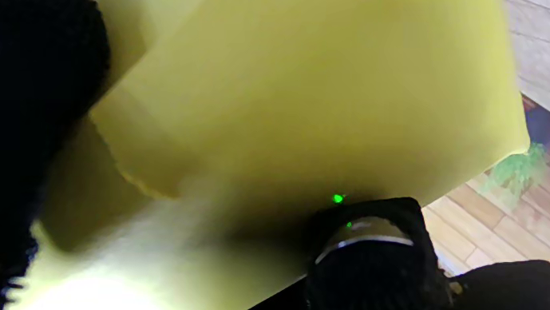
camera-to-point at <104, 29> distance ... 78 millimetres.
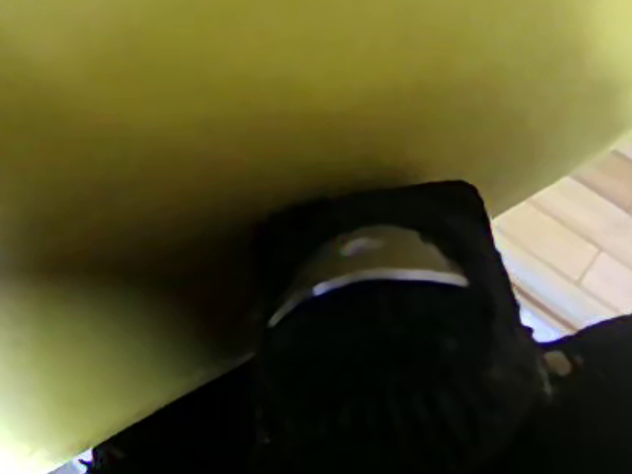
camera-to-point at <7, 149> distance ... 79 millimetres.
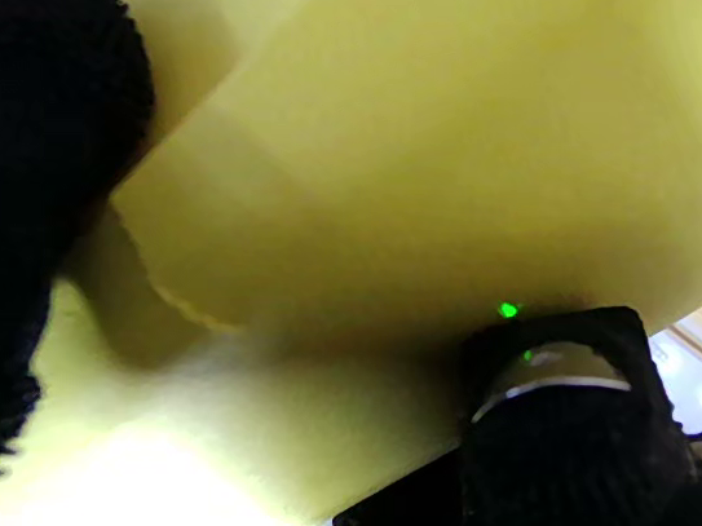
camera-to-point at <352, 326> distance ... 87 millimetres.
